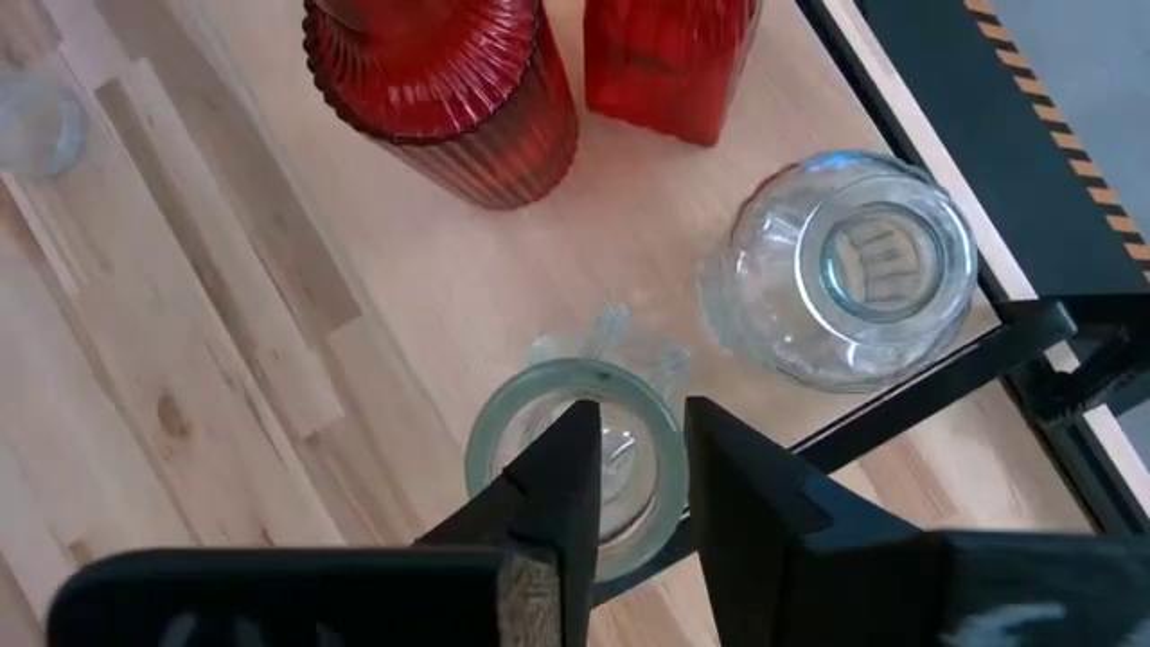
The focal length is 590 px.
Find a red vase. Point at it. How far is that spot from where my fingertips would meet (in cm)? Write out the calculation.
Where the fingertips would meet: pixel (643, 425), depth ≈ 10.9 cm
Red vase: pixel (665, 45), depth ≈ 15.8 cm
Ahead = object depth − fingertip depth = 15.8 − 10.9 = 4.9 cm
Right of the fingertips ≈ 1.1 cm
Down from the fingertips ≈ -9.5 cm
Straight-line distance = √(ahead² + right² + down²) = √(4.9² + 1.1² + (-9.5)²) = 10.7 cm
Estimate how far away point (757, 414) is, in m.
0.216
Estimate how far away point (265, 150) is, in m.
0.386
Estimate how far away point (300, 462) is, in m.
0.384
